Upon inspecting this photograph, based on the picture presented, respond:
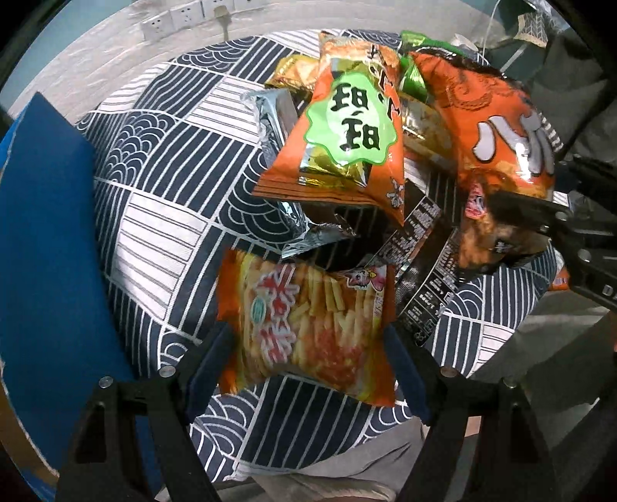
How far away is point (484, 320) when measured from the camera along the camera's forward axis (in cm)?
14.9

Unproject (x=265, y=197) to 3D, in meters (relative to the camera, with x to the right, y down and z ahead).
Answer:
(-0.022, -0.032, 0.118)

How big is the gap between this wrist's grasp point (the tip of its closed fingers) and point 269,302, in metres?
0.029

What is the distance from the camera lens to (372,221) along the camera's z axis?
150mm

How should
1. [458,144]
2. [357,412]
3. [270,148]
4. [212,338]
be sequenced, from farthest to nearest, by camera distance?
1. [270,148]
2. [357,412]
3. [458,144]
4. [212,338]

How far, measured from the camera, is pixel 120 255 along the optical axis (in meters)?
0.136

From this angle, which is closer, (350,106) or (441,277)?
(350,106)

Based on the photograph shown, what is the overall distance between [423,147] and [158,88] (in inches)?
10.06

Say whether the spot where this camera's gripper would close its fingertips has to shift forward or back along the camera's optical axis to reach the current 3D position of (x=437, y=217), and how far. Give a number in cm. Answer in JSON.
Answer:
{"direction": "forward", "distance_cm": 2.3}

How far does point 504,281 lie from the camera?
0.163 metres

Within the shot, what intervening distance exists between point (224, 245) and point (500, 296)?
9.05 inches

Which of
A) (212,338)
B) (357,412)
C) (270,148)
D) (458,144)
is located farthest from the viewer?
(270,148)

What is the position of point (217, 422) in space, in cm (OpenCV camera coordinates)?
(-5.6, 10.1, 11.5)

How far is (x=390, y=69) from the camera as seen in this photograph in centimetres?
11.5

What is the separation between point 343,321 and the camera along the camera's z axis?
10.9 cm

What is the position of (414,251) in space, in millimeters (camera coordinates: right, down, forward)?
(69, -5, 141)

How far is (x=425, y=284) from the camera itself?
0.134m

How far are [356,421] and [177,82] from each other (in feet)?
1.072

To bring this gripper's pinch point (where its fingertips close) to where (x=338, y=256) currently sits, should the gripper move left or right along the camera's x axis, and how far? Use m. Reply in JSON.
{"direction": "right", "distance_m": 0.020}

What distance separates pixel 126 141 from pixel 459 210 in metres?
0.313

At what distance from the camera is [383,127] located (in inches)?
4.36

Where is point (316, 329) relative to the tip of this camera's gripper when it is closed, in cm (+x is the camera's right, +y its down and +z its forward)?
(0.4, -0.2, -2.2)

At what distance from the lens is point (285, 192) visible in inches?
4.59

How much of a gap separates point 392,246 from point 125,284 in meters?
0.189

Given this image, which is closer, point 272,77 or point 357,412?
point 357,412

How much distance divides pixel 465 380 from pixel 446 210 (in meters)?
0.167

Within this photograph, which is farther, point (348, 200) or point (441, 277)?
point (441, 277)
